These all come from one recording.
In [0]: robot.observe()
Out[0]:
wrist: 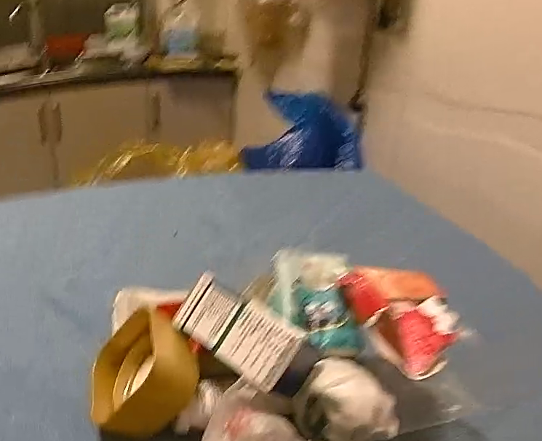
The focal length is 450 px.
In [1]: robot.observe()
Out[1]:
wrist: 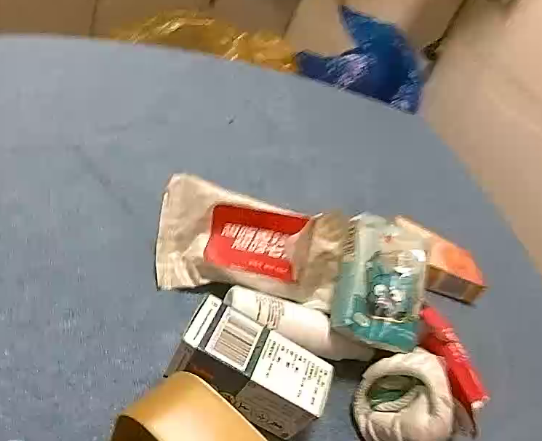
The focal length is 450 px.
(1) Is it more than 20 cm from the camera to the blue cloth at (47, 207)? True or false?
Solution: True
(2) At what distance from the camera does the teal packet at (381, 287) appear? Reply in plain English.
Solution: I'd estimate 25.9 cm.
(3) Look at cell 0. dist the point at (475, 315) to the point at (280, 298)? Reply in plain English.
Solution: Best guess: 25.3 cm.
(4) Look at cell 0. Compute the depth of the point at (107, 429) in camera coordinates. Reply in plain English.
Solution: 22.2 cm.
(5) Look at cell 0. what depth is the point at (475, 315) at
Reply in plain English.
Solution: Around 42.7 cm.
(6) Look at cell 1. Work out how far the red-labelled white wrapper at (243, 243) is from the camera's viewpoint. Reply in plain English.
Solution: Maybe 26.9 cm.
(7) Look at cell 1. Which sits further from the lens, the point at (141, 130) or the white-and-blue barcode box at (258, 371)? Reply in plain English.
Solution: It would be the point at (141, 130).
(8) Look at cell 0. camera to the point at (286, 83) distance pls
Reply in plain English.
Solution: That's 135.3 cm.
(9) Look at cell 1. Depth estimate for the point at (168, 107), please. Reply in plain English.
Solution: Estimated at 43.8 cm.
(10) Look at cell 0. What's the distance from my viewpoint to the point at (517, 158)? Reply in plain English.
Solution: The depth is 65.1 cm.
